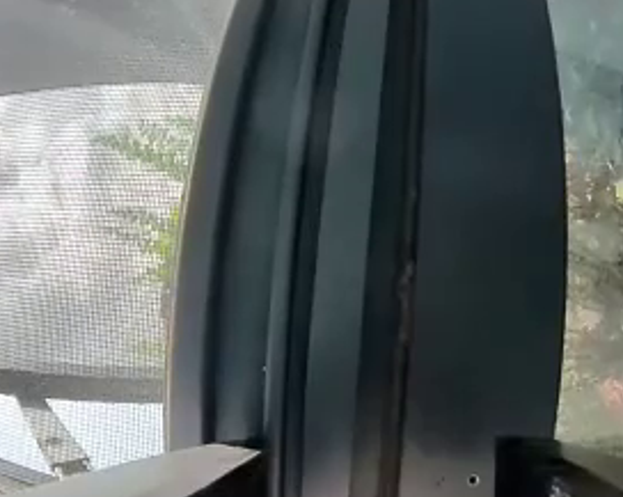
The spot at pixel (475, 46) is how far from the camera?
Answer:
4.7 inches
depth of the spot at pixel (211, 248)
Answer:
4.3 inches
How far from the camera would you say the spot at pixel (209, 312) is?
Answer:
4.2 inches
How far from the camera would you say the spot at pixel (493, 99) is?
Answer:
4.6 inches
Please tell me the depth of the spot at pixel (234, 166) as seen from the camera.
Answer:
4.5 inches
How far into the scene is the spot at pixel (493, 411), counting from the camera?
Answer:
4.0 inches
